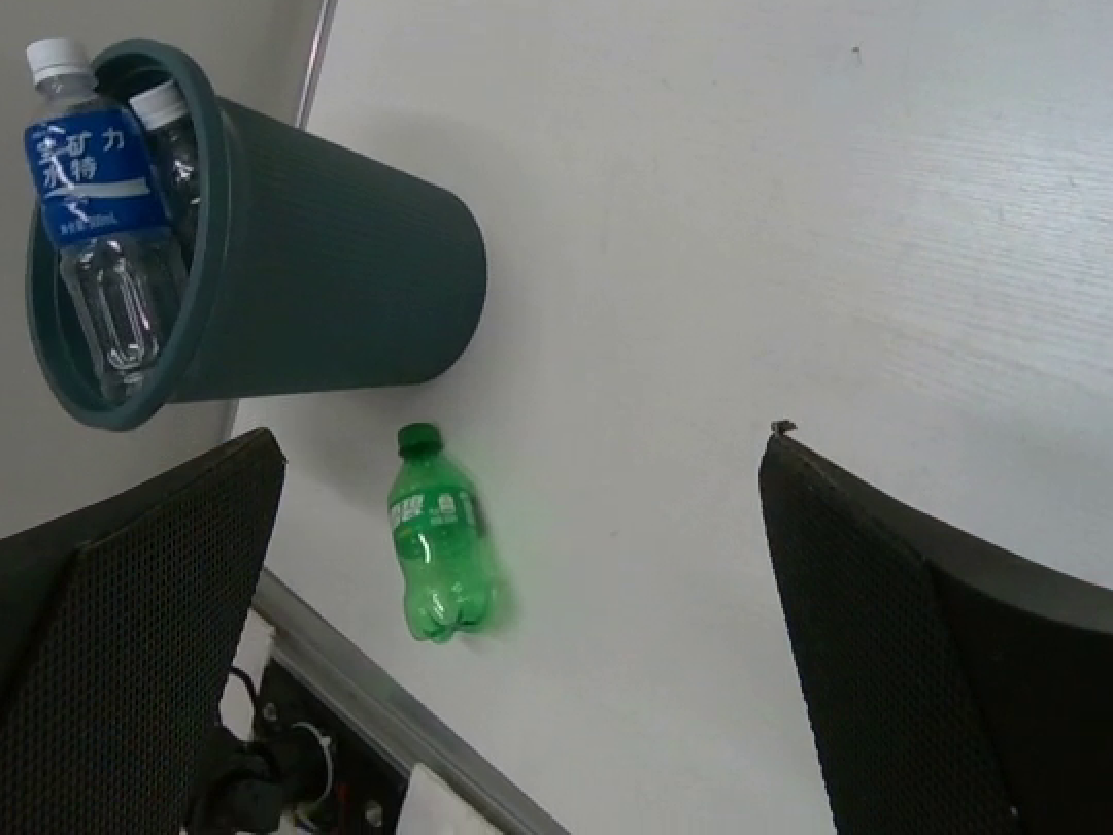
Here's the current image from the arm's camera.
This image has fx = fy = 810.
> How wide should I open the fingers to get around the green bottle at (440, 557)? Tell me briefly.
roughly 7.0 cm
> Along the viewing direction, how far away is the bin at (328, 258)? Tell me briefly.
Looks like 47.9 cm.
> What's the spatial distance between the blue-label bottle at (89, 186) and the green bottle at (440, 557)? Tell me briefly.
About 32.6 cm apart.
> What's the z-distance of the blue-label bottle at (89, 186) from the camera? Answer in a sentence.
The depth is 46.3 cm.
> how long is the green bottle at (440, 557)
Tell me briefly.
15.7 cm or so.
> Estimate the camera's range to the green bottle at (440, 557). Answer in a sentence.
It's 57.6 cm away.
